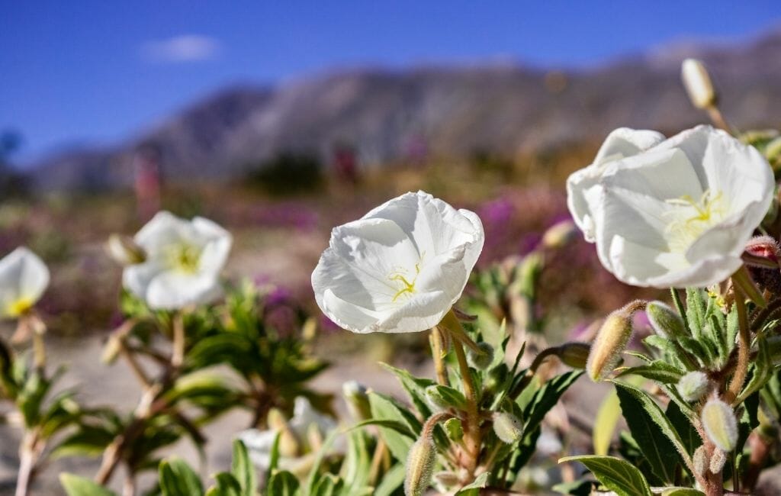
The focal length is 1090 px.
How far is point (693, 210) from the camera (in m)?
0.367
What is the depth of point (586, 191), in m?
0.385
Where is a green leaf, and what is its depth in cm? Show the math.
Position in the image: (648, 433)
Opposite edges: (618, 383), (674, 482)
Size in the image = √((674 − 618)² + (482 − 383)²) = 114 px
True size ≈ 4.4 cm
Distance from the camera = focal length × true size / size in the image = 1090 × 4.4 / 114 = 42.1 cm
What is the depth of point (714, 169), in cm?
35.8
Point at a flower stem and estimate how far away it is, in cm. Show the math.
Position in the image: (470, 411)
Opposite edges: (459, 341), (474, 475)
Size in the image = √((474 − 459)² + (475 − 341)²) = 135 px
True size ≈ 5.1 cm
Distance from the camera = focal length × true size / size in the image = 1090 × 5.1 / 135 = 41.2 cm
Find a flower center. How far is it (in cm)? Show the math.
Position in the image: (692, 218)
Opposite edges: (668, 241), (721, 192)
Size in the image = √((721 − 668)² + (241 − 192)²) = 72 px
True size ≈ 2.4 cm
Distance from the camera = focal length × true size / size in the image = 1090 × 2.4 / 72 = 36.3 cm
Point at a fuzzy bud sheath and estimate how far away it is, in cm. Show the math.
Position in the image: (612, 341)
Opposite edges: (591, 378), (637, 300)
Size in the image = √((637 − 591)² + (378 − 300)²) = 91 px
True size ≈ 3.1 cm
Distance from the camera = focal length × true size / size in the image = 1090 × 3.1 / 91 = 37.1 cm
